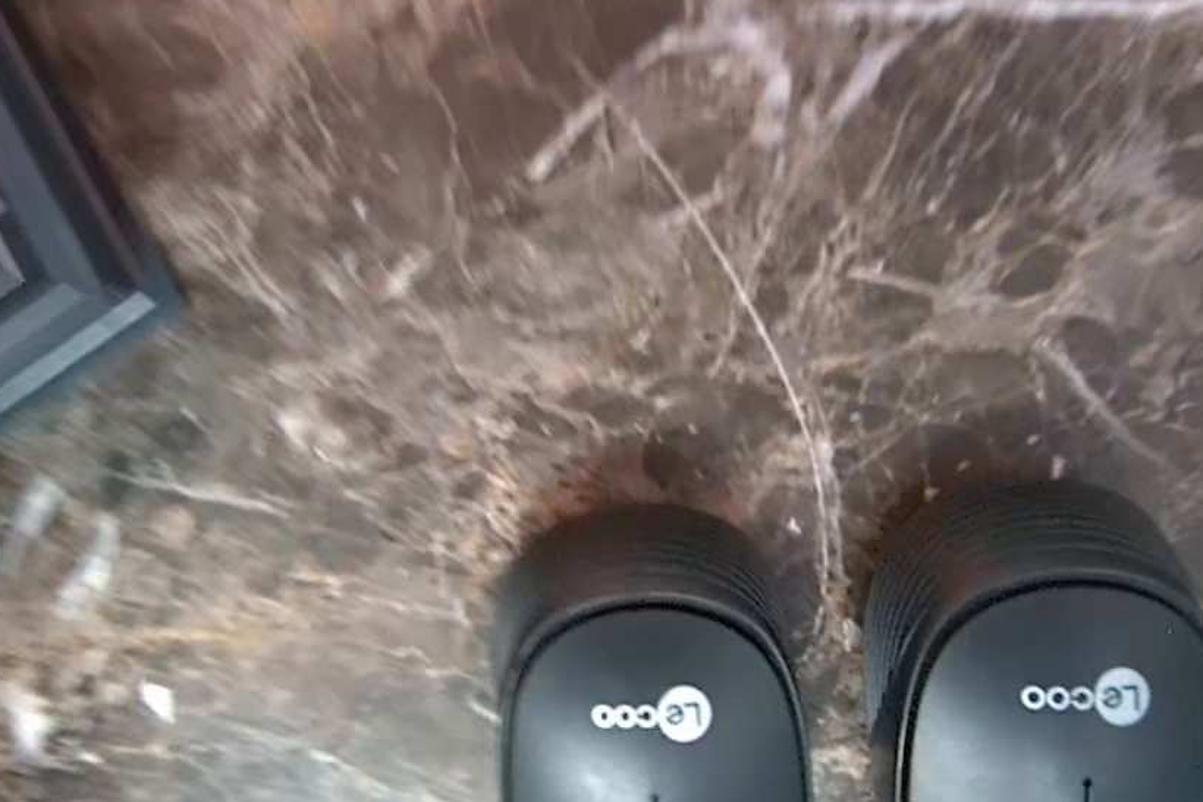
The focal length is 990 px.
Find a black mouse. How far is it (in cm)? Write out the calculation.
Pixel: (653, 722)
Edges: (502, 786), (805, 768)
Size in the image = √((805 - 502)² + (786 - 768)²) = 304 px
Physical size ≈ 5.5 cm
Distance from the camera = focal length · physical size / size in the image = 990 · 5.5 / 304 = 17.9 cm
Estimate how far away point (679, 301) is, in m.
0.207
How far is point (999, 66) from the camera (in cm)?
20.0
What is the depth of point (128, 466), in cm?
22.0
